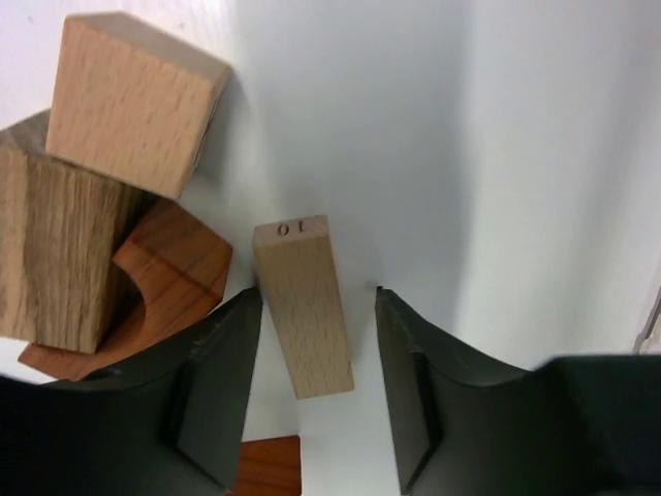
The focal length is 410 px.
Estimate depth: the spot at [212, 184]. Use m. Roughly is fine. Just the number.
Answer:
0.12
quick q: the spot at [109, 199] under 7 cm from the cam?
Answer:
no
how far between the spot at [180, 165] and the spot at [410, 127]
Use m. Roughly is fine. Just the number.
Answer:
0.07
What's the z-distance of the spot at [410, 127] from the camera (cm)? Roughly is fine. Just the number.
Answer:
12
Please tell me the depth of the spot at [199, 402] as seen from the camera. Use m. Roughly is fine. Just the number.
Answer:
0.08
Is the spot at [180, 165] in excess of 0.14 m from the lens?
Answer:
no
